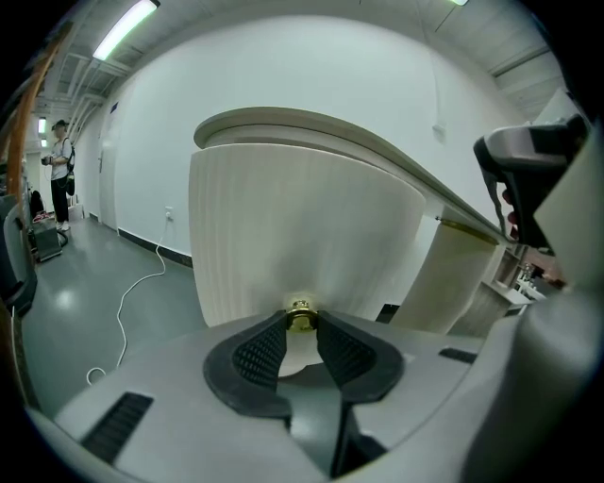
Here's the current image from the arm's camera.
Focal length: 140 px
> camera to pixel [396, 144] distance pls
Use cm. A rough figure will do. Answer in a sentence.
Seen from the camera, pixel [396, 144] lies at a depth of 62 centimetres.
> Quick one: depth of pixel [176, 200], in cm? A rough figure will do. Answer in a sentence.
Pixel [176, 200] is at a depth of 85 centimetres.
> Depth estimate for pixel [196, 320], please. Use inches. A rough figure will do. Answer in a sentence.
The range from the camera to pixel [196, 320] is 26 inches.
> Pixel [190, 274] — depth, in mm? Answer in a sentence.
In camera coordinates, pixel [190, 274] has a depth of 946 millimetres.
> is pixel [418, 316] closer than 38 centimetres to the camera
No
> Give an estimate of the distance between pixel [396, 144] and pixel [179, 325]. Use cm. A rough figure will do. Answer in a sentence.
Going straight from pixel [396, 144] to pixel [179, 325] covers 163 centimetres.
